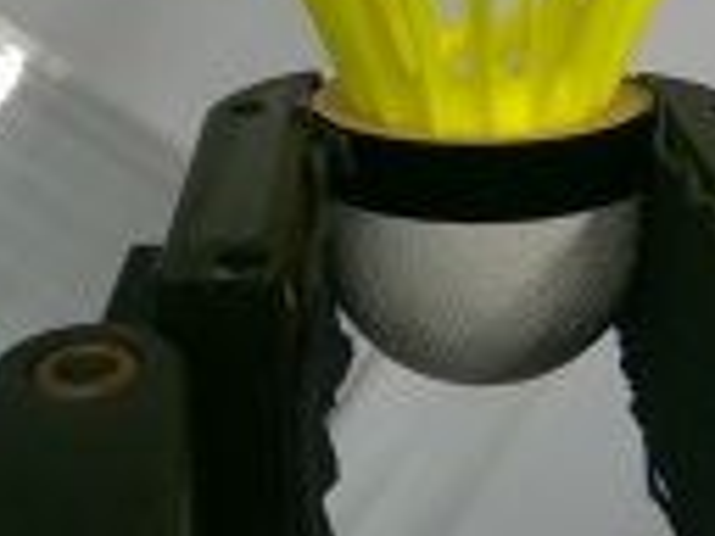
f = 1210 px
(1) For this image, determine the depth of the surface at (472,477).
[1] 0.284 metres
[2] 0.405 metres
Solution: 1
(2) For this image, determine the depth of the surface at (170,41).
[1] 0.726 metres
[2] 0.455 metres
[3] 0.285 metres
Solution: 3
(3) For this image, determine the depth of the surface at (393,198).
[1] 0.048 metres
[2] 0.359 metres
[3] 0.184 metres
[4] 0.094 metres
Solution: 4
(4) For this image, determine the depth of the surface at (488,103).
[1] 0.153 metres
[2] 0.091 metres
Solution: 2
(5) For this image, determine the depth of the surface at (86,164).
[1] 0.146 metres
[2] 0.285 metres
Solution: 2
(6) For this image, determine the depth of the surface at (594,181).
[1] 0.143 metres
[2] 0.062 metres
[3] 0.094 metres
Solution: 3
